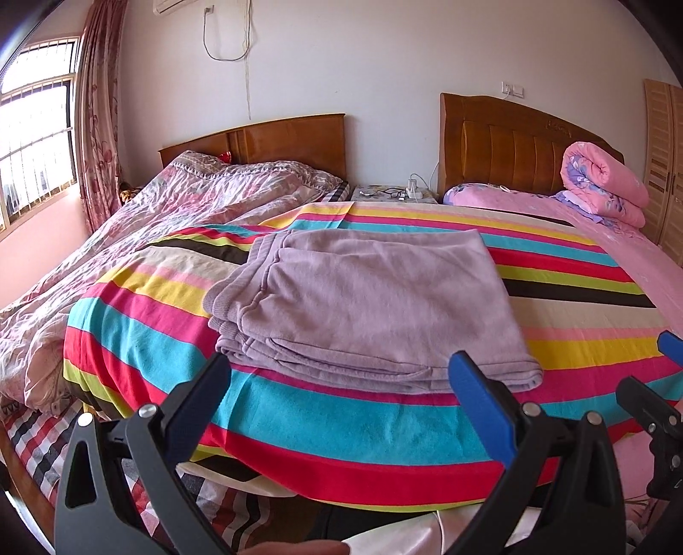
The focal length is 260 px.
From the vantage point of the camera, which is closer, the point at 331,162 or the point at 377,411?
the point at 377,411

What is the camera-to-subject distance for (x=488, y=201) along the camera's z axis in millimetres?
1071

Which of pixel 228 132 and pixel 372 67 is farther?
pixel 228 132

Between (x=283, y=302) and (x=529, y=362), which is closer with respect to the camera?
(x=529, y=362)

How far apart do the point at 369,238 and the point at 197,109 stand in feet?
6.653

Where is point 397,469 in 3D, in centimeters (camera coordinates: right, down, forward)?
(4.6, 15.2, 17.0)

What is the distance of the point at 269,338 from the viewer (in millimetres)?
228

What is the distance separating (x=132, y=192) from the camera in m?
1.461

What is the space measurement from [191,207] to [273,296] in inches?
54.58

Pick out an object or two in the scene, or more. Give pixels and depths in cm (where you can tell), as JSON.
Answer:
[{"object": "striped blanket", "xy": [141, 341], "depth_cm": 27.7}, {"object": "lilac pants", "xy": [371, 307], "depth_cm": 26.0}, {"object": "rolled pink quilt", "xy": [605, 184]}]

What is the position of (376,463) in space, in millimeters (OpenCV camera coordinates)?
(29, 148, 176)

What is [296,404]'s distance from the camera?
22.1cm

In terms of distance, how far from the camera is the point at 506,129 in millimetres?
1218

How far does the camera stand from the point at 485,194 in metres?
1.160

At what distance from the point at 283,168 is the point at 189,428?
5.250 feet

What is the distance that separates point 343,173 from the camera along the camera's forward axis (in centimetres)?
165.9

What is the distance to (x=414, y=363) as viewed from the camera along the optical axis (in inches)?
8.11

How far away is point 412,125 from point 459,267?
5.039 feet
